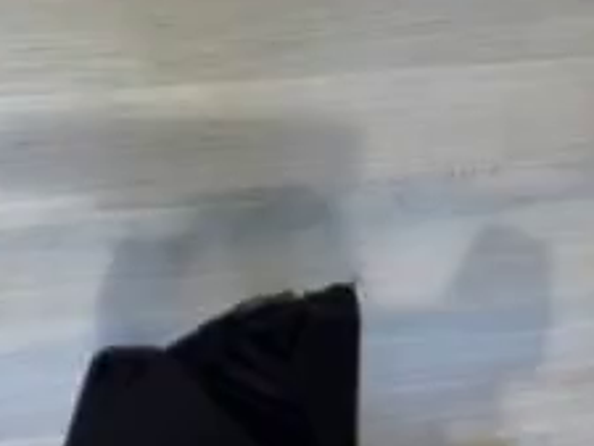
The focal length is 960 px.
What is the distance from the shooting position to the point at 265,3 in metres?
0.406

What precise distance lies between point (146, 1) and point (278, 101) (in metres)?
0.067

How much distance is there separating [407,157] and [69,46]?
148 millimetres

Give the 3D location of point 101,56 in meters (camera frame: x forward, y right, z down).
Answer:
(0.396, -0.078, -0.067)

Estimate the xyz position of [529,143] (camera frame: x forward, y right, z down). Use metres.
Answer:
(0.427, 0.105, -0.036)

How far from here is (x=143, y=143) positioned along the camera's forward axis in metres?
0.401

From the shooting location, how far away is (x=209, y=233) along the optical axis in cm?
40.7

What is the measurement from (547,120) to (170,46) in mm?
169

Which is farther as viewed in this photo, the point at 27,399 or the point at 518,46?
the point at 518,46

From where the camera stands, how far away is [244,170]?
16.06 inches

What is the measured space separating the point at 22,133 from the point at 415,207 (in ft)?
0.546

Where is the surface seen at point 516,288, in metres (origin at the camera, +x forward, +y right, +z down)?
(0.430, 0.100, 0.030)

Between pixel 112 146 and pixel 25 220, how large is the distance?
46 millimetres

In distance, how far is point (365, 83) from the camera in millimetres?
414

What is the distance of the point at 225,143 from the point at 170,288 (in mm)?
65

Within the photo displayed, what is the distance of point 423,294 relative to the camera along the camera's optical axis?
0.423m

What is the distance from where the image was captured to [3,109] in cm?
39.1

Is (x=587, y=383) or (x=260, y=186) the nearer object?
(x=260, y=186)

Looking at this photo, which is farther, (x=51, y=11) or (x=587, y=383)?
(x=587, y=383)

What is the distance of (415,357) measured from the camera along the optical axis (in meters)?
0.424

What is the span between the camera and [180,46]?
40.1 centimetres
